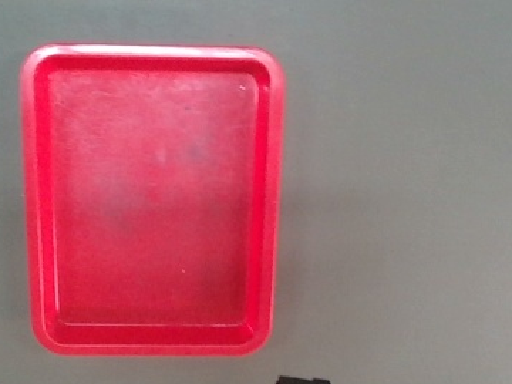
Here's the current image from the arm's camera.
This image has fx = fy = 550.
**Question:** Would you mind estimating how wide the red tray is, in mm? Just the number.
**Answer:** 264

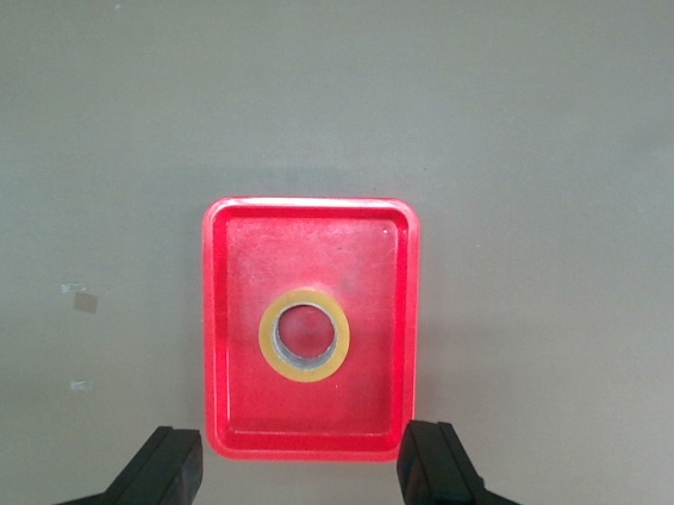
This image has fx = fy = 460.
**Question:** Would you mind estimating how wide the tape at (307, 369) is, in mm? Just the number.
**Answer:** 112

